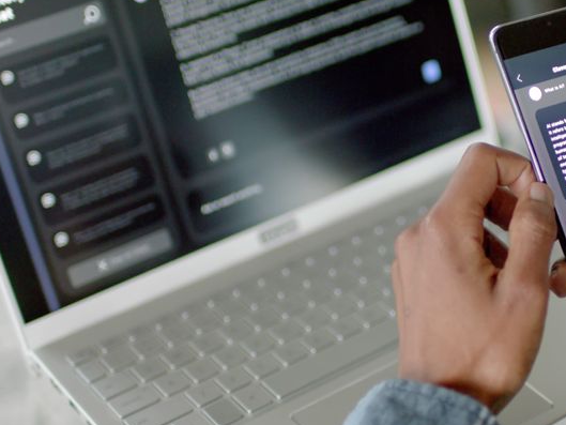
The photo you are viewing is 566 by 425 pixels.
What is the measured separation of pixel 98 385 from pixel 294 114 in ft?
0.99

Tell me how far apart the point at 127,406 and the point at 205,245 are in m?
0.18

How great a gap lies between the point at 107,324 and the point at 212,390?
0.13 m

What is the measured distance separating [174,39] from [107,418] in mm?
327

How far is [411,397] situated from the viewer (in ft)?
1.98

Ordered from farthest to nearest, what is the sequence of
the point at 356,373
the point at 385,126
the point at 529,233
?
the point at 385,126
the point at 356,373
the point at 529,233

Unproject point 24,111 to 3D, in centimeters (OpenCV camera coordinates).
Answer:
(-21, -8, 85)

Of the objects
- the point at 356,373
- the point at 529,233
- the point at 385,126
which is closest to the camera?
the point at 529,233

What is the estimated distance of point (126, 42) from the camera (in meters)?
0.88

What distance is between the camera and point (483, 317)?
0.64 m

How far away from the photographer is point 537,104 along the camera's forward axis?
76cm

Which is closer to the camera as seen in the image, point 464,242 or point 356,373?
point 464,242

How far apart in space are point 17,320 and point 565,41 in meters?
0.49

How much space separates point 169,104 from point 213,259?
143mm

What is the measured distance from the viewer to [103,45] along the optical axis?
2.87 feet

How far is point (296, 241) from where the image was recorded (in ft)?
3.14

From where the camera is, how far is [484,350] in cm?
64

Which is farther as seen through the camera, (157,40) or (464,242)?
(157,40)

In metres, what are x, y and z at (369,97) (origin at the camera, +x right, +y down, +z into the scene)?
(0.08, -0.11, 0.97)

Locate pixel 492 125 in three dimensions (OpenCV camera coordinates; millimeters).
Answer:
(213, -88, 1018)

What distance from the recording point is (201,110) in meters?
0.91

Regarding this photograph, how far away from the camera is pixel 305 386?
2.63 feet

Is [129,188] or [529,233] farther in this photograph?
[129,188]
